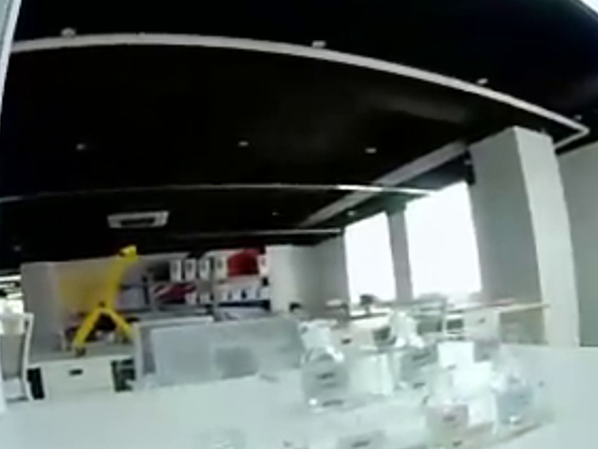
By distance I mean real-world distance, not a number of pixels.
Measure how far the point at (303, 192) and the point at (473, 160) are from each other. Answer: Approx. 216 centimetres
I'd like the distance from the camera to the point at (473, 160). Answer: Approx. 491 centimetres
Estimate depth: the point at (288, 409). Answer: Approx. 41 centimetres
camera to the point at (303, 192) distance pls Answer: Approx. 577 centimetres
